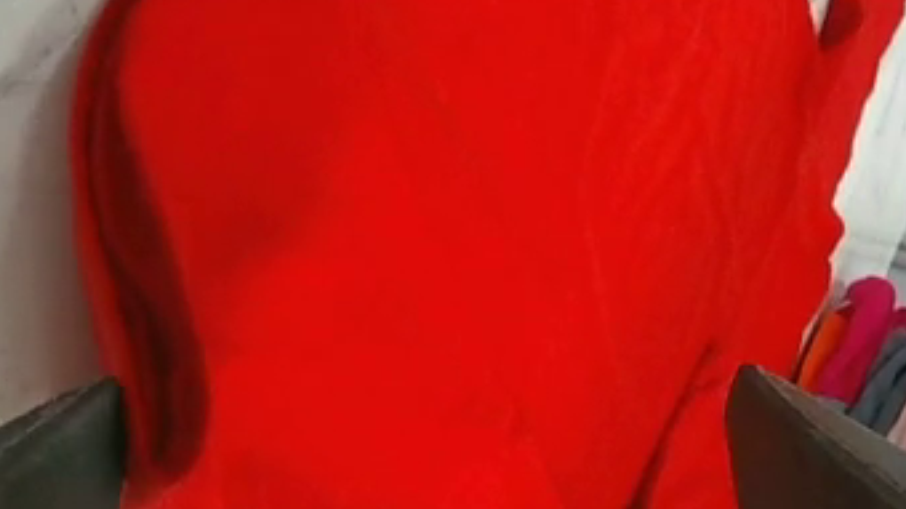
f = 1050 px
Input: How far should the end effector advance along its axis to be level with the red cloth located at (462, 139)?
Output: 12.7 centimeters
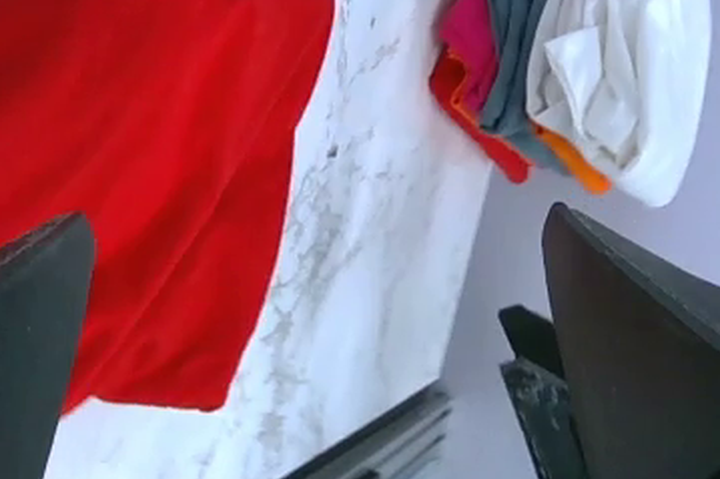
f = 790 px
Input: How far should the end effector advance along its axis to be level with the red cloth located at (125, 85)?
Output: 7.9 centimeters
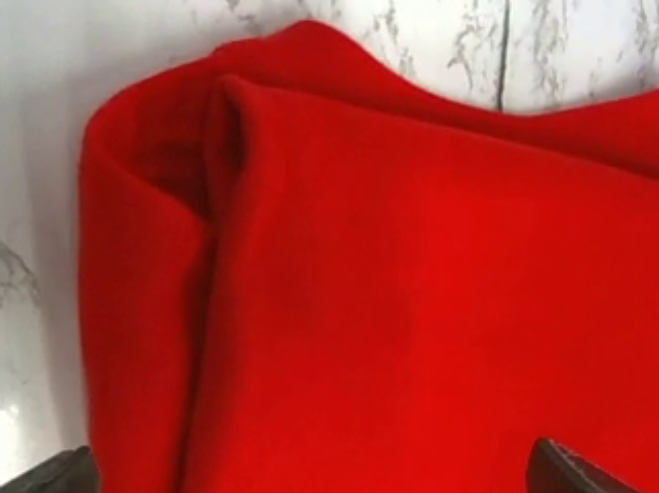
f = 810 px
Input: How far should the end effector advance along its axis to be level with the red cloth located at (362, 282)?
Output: 5.3 centimeters
